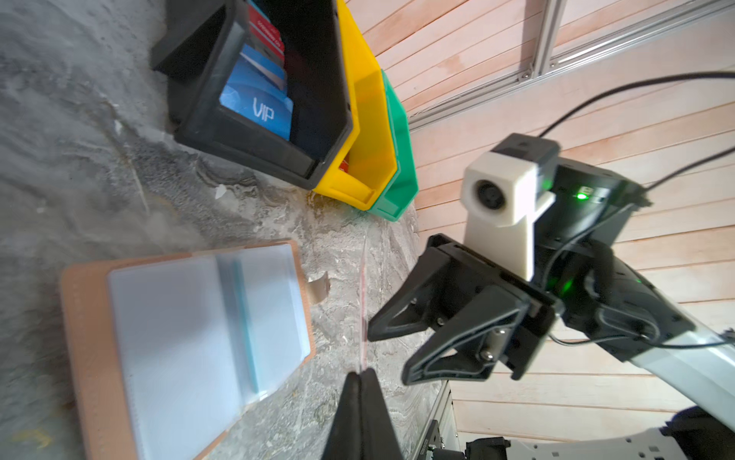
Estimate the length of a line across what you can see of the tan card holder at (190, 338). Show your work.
True size ≈ 15.2 cm
Opposite edges: (72, 369), (310, 342)
Size in the image = √((310 - 72)² + (369 - 342)²) = 240 px
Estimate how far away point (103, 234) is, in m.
0.128
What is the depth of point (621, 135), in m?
0.631
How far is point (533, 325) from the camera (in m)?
0.172
